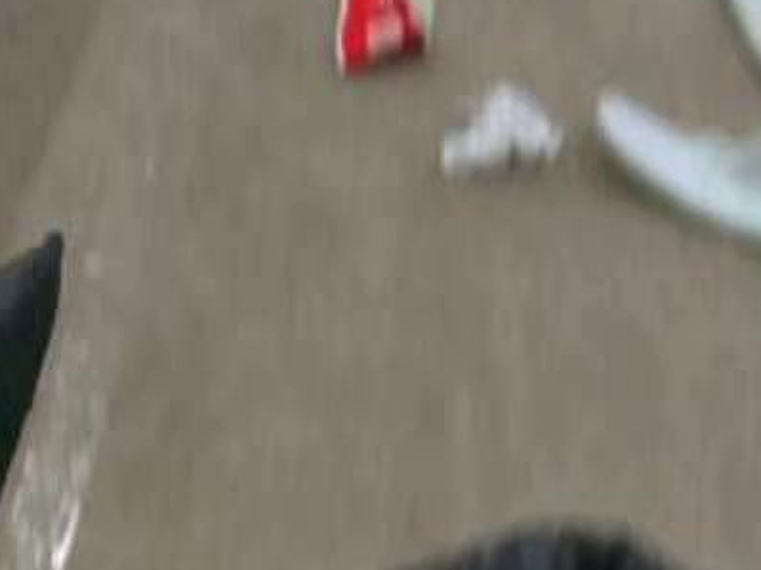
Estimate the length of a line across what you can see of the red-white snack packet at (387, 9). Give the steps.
True size ≈ 9.8 cm
Edges: (340, 9), (433, 9)
Size in the image = 433 − 340 = 93 px
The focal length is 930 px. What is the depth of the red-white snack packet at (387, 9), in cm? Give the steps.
Depth = focal length × true size / size in the image = 930 × 9.8 / 93 = 98.0 cm
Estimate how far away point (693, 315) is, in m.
0.778
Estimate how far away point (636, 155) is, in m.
0.851
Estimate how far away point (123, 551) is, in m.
0.635
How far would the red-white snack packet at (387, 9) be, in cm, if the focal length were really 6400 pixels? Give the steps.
Depth = focal length × true size / size in the image = 6400 × 9.8 / 93 = 674.4 cm
